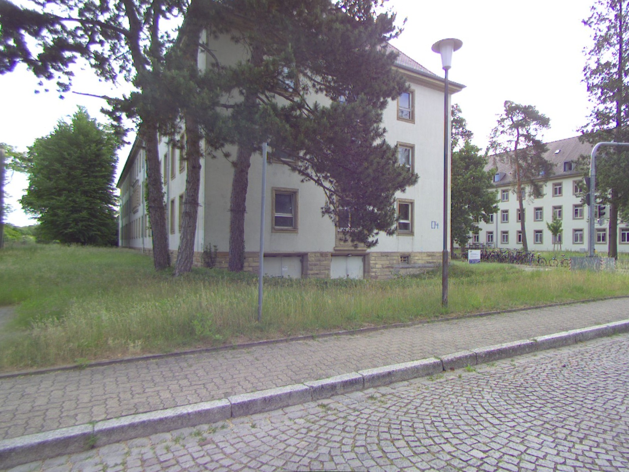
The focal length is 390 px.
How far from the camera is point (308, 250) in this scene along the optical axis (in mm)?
21061

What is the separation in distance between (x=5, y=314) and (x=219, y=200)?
40.4 ft

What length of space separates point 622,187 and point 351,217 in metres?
28.5

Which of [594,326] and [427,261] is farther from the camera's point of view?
[427,261]

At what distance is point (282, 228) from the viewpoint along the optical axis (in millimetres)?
20288

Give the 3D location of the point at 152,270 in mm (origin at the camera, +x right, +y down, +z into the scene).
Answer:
(-5212, 1081, 12668)

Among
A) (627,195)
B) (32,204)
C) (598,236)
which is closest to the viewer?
(627,195)

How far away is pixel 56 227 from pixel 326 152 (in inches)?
1619

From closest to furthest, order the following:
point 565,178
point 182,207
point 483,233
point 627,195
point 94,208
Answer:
point 182,207 < point 627,195 < point 94,208 < point 565,178 < point 483,233

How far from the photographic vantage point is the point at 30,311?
21.0 ft

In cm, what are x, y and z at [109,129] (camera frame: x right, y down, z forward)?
(-517, -260, 1000)

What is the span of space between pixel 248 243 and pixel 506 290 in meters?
12.6

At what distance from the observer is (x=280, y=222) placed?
78.0ft

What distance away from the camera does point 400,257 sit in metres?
24.7

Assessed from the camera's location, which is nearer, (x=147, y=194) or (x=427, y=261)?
(x=147, y=194)

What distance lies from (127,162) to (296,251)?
42536mm

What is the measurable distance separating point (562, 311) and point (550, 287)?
7.75 ft

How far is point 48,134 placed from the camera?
147 feet

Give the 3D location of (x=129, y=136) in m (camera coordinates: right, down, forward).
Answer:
(-4.80, -2.48, 10.23)

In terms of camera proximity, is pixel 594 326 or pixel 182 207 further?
pixel 182 207

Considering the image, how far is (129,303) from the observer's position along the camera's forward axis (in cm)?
735

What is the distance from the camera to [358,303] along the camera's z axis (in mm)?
7512

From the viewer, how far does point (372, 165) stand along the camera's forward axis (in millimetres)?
10780
